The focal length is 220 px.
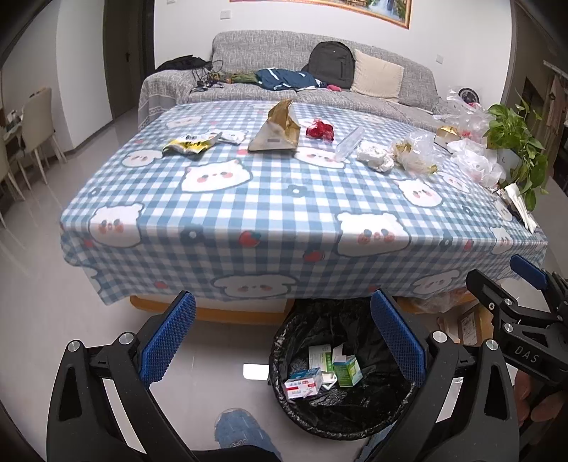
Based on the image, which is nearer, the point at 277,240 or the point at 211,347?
the point at 277,240

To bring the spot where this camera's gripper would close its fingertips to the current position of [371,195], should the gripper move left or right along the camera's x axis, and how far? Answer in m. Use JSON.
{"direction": "right", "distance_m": 0.132}

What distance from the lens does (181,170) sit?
0.311 metres

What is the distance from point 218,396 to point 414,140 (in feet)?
2.453

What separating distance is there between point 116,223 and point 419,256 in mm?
424

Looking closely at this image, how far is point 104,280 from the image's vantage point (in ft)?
0.958

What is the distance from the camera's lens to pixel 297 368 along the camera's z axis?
0.510 meters

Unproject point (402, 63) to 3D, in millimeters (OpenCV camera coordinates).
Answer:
(1018, -1444, 1215)

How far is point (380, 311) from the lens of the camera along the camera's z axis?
0.320ft

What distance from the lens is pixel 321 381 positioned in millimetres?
431

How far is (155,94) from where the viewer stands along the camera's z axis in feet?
2.881

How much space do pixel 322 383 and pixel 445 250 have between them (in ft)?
1.319

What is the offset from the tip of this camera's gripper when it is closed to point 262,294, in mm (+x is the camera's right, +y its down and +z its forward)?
(-31, 61, 204)

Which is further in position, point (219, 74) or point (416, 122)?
point (219, 74)

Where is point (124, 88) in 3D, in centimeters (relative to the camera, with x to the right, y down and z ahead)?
(-229.3, -210.2, 200.0)

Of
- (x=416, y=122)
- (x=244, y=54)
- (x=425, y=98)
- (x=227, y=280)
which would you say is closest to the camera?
(x=227, y=280)

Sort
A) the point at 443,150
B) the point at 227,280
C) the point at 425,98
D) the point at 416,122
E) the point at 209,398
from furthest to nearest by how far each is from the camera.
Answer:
the point at 425,98, the point at 416,122, the point at 443,150, the point at 209,398, the point at 227,280

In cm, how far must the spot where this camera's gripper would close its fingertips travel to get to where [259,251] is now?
12.8

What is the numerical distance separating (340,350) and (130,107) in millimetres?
3862

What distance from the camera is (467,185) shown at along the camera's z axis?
390 millimetres

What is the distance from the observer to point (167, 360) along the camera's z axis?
7.2 centimetres

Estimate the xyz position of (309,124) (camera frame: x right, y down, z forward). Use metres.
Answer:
(0.066, -0.268, 0.490)

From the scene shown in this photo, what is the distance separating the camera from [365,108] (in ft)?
3.296

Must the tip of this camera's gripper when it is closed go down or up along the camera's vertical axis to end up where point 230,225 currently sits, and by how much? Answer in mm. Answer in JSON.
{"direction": "up", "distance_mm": 44}

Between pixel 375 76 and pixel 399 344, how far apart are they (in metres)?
1.799

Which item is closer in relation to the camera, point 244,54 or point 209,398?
point 209,398

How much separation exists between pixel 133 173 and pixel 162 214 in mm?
148
